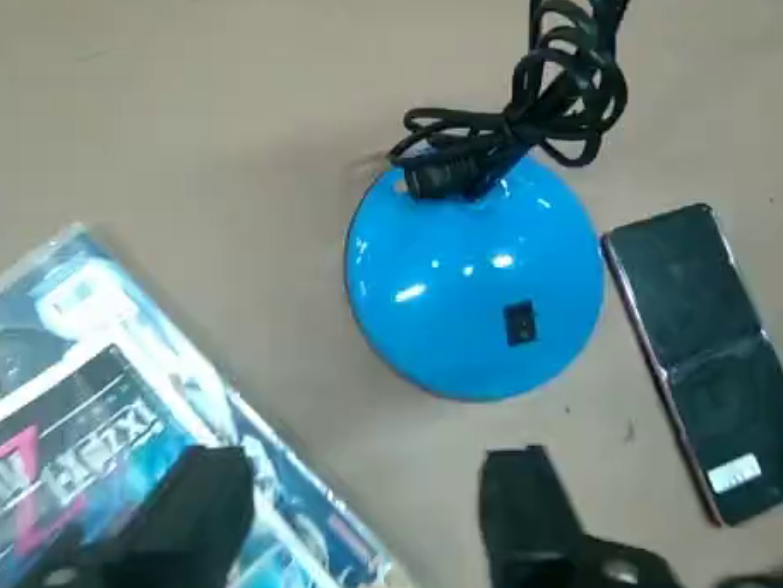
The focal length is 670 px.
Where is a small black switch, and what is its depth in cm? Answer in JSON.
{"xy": [516, 314], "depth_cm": 31.4}
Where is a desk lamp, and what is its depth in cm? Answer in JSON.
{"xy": [470, 254], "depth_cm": 35.3}
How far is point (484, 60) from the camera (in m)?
0.39
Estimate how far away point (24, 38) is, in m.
0.34
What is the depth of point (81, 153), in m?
0.33
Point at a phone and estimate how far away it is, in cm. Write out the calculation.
Pixel: (737, 417)
Edge pixels: (649, 220), (774, 504)
Size in the image = sqrt((774 - 649)^2 + (504 - 220)^2) = 310 px
Actual size ≈ 16.6 cm
Depth = focal length * actual size / size in the image = 670 * 16.6 / 310 = 35.9 cm
